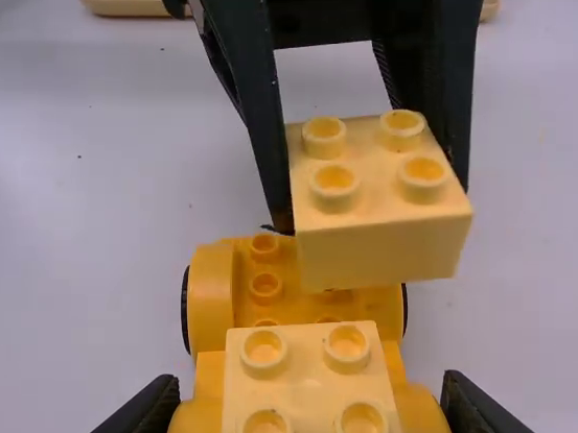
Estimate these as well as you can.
What's the straight-line gap from fingertip to the yellow taxi chassis? Answer in a sentence.
I estimate 1.3 in.

Determine how far the end effector tips are from the pale yellow four-stud block. Answer in a sentence.
The gap is 1.0 in.

